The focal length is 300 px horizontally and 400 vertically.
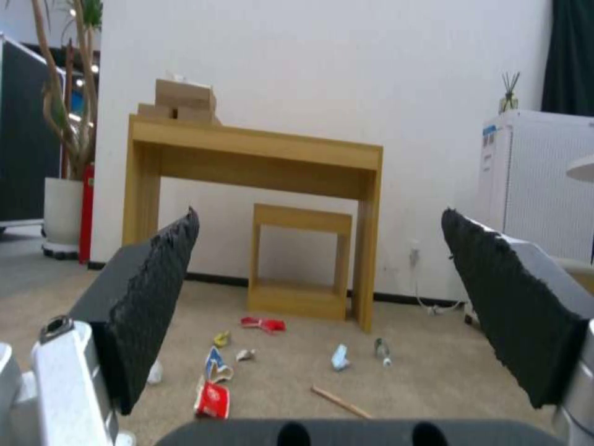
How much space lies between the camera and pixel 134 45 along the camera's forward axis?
213.0 centimetres

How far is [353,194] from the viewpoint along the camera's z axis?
1953mm

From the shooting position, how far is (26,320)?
1288mm

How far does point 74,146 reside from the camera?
7.962ft

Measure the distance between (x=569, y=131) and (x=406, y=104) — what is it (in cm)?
93.9

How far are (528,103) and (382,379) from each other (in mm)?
2122

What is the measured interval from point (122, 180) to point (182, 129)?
887mm

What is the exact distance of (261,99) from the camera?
2.167 meters

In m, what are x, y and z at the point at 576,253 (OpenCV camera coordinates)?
(1.568, 0.143, 1.677)

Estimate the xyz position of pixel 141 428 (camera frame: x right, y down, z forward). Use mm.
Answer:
(-418, 417, 792)

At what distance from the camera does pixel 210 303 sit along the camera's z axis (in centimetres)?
176.4

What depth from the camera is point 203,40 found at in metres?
2.145

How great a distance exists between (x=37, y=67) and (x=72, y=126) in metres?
0.764

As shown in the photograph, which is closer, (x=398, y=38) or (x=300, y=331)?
(x=300, y=331)

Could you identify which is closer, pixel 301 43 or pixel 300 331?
pixel 300 331

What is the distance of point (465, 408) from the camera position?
104.7cm

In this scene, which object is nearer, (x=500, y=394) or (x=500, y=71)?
(x=500, y=394)

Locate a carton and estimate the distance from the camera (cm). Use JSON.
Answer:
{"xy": [213, 398], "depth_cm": 87.9}
